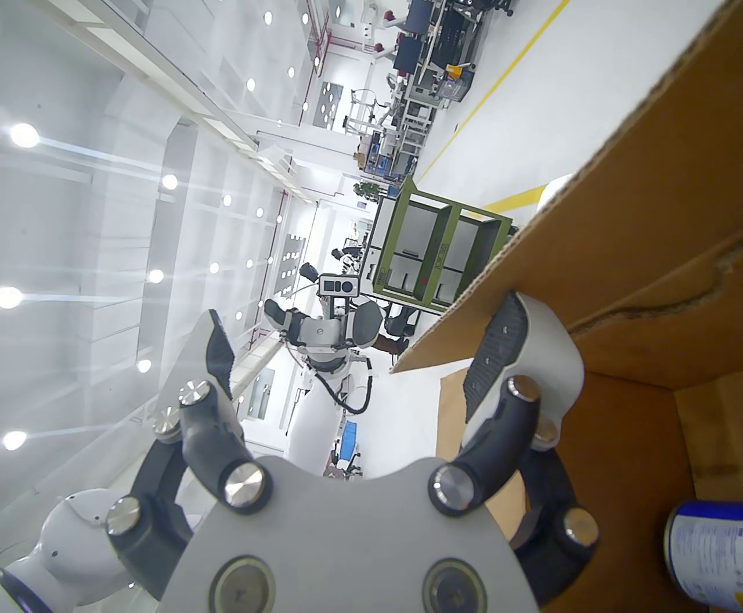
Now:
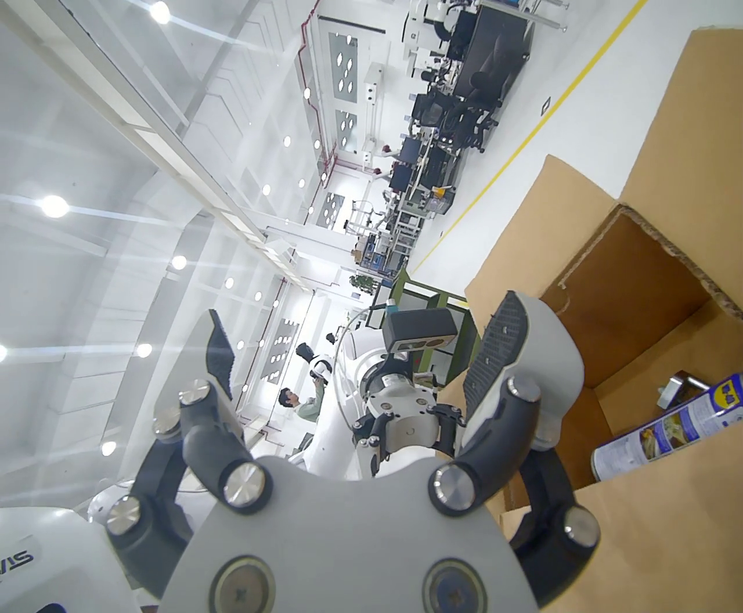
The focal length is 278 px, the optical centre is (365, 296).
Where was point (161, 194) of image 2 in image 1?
[132, 103]
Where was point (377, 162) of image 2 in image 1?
[379, 36]
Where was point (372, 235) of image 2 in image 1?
[377, 134]
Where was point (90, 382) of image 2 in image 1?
[111, 311]
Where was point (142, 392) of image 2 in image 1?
[164, 315]
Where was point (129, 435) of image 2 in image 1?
[161, 356]
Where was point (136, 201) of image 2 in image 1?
[109, 116]
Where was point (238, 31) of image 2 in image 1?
out of view
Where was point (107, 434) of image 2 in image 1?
[140, 354]
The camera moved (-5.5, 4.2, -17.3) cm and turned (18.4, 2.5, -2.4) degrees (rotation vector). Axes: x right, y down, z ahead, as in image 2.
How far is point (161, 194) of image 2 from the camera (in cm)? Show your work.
Match in image 1: (132, 103)
Lens distortion: too large to triangulate
Depth ~ 409.7 cm
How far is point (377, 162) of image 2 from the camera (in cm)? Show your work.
Match in image 1: (379, 36)
Lens distortion: too large to triangulate
Depth ~ 636.4 cm
